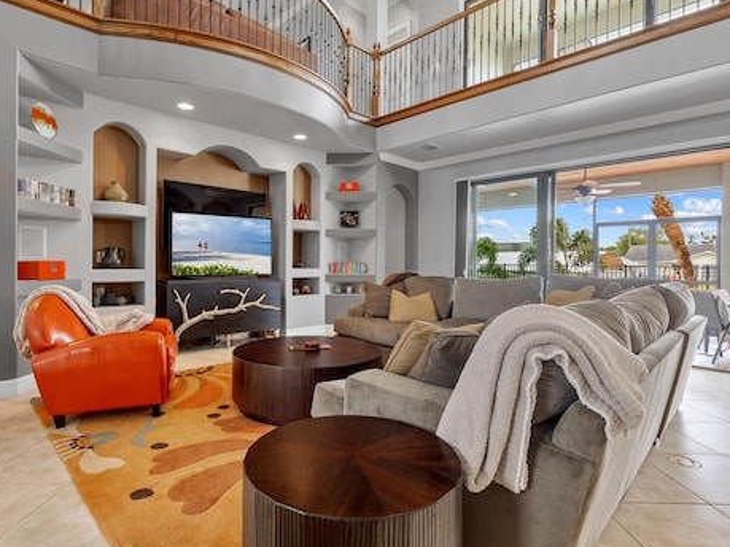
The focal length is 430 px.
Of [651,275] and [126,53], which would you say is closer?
[126,53]

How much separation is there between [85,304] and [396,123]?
4258mm

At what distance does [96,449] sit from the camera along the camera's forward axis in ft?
7.55

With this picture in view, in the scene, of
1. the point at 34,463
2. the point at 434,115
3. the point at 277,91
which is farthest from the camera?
the point at 434,115

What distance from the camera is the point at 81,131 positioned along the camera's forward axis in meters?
3.98

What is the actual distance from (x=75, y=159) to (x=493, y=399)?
4270 mm

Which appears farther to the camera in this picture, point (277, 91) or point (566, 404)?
point (277, 91)

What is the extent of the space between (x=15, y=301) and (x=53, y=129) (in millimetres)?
1650

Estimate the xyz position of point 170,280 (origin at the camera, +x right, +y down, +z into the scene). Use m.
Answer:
(-2.19, 0.07, 4.70)

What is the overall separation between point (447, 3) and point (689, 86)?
393 cm

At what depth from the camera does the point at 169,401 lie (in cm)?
305

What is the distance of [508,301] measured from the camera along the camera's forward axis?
14.2ft

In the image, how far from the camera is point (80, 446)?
234 centimetres

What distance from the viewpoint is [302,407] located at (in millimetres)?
2647

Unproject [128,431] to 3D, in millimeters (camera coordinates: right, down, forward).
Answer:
(-1428, 946, 2523)

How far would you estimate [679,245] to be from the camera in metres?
6.72

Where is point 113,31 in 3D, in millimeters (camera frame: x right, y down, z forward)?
(-2214, -2136, 3554)

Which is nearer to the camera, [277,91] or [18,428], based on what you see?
[18,428]

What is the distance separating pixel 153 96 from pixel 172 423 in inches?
126

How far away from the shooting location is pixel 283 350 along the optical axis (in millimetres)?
3069

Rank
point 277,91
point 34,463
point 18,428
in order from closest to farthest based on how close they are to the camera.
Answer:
point 34,463 → point 18,428 → point 277,91

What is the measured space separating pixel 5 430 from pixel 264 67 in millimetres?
3639

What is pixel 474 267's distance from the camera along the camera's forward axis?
649cm
